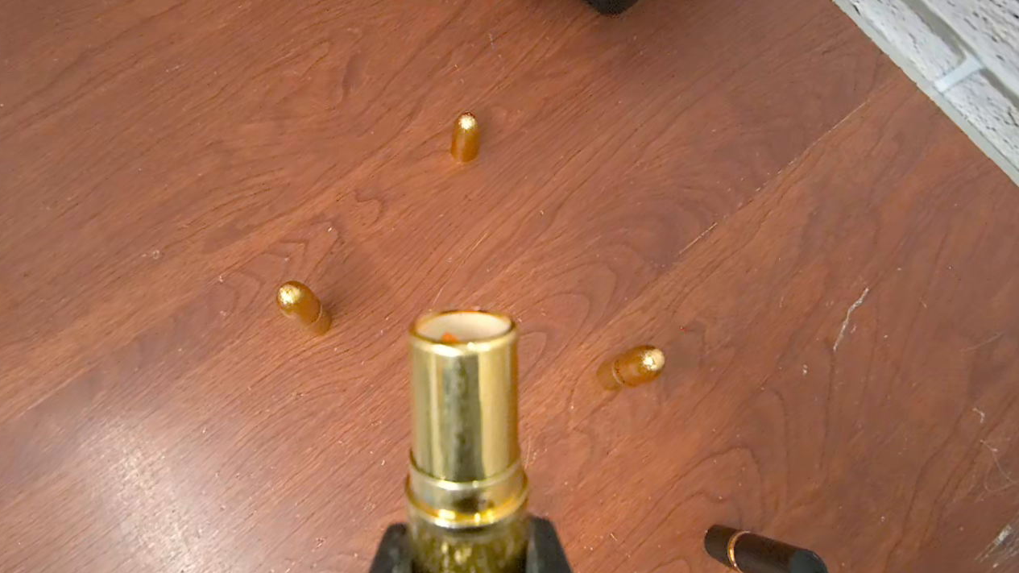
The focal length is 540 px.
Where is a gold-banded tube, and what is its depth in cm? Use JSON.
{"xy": [468, 487], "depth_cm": 7.1}
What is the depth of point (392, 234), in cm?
36.4
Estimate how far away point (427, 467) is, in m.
0.072
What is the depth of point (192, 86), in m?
0.387
